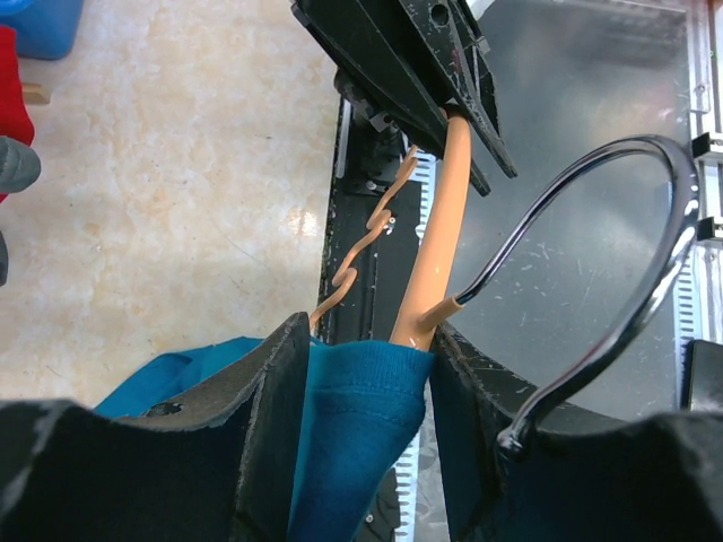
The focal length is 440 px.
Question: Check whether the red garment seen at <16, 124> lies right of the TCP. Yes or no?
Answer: no

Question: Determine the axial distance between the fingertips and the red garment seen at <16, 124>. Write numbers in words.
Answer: nine inches

